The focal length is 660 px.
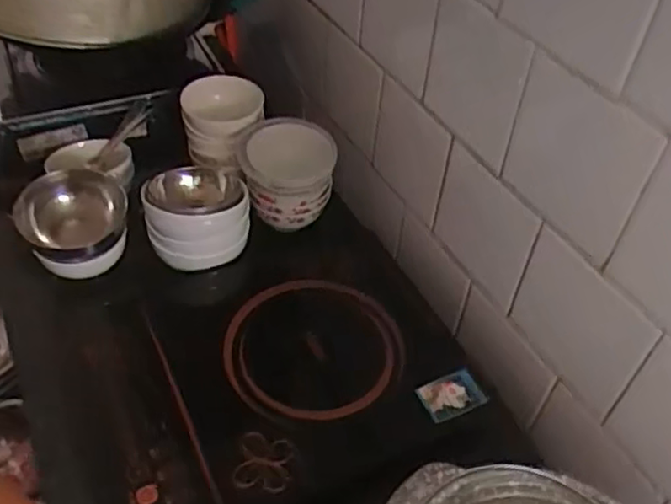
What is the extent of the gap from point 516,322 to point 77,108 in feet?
2.169

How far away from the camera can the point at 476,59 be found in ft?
2.524

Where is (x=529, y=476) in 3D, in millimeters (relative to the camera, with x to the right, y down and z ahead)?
(149, 172, 513)

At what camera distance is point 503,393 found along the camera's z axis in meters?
0.758

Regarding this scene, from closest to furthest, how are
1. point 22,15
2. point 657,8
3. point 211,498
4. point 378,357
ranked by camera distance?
point 657,8
point 211,498
point 378,357
point 22,15

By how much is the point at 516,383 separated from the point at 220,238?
0.380m

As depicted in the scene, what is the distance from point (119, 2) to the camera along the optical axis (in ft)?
2.668

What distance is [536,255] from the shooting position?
697 millimetres

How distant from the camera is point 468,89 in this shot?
0.805 m

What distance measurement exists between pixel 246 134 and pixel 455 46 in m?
0.301

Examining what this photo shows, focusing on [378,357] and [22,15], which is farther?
[22,15]

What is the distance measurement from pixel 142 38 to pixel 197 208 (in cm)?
26.9

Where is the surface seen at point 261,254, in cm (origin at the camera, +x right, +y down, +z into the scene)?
(-9.9, 0.4, 88.5)

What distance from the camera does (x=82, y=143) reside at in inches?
37.01

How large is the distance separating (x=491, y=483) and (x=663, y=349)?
20.0 cm

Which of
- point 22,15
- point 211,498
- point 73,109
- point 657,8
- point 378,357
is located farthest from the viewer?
point 73,109

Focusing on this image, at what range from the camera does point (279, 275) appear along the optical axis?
2.878ft

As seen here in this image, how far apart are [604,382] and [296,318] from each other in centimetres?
32.7

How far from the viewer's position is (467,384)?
71.5 centimetres

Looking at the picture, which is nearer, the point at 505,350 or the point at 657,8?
the point at 657,8

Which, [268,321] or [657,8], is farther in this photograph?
[268,321]

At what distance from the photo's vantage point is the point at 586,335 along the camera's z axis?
66.7cm

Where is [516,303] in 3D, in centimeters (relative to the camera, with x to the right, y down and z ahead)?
(20.1, 5.7, 74.0)
